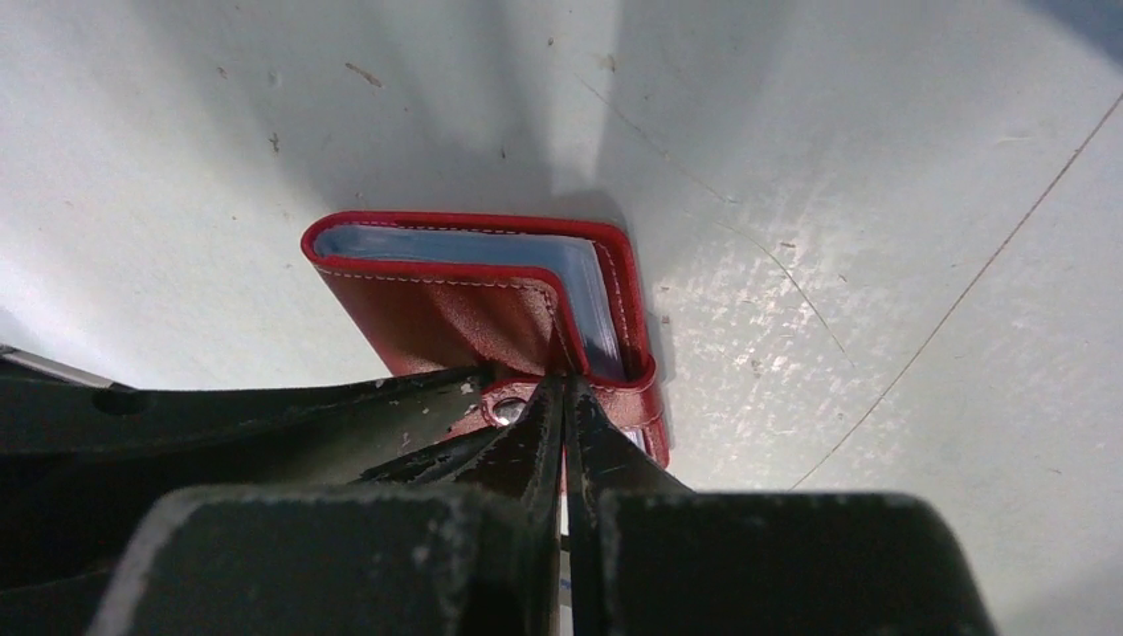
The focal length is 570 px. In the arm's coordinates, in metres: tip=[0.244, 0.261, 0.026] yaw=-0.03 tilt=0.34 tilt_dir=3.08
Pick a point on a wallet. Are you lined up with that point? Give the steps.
Wallet: pixel (505, 292)
Going straight down, the gripper lands at: (581, 345)
Gap right in the picture ≈ -0.014 m
Gap up in the picture ≈ 0.032 m
Picture right, in the arm's axes = (cos(yaw), sin(yaw)) = (cos(-0.03), sin(-0.03)) = (1.000, -0.030)
Picture up, in the arm's axes = (-sin(yaw), cos(yaw)) = (0.030, 1.000)
Move = gap right × picture right + gap up × picture up = -0.014 × (1.000, -0.030) + 0.032 × (0.030, 1.000) = (-0.013, 0.032) m
Goal = tip + move = (0.244, 0.261) + (-0.013, 0.032) = (0.231, 0.293) m
Length of the move = √((-0.013)² + 0.032²) = 0.035 m
Lined up (within 0.02 m)? 0.035 ≥ 0.02, so no
